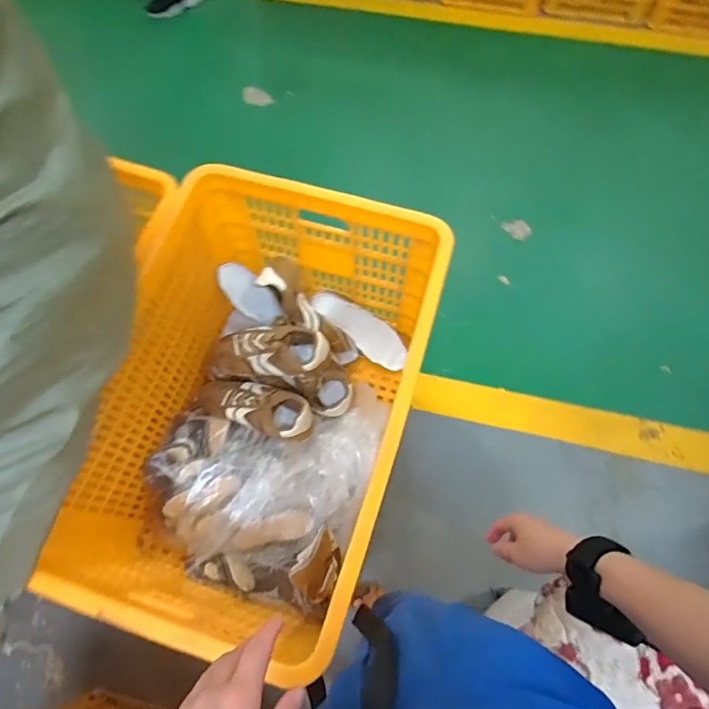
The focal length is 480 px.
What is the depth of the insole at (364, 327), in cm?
94.0
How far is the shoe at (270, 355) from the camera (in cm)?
88.3
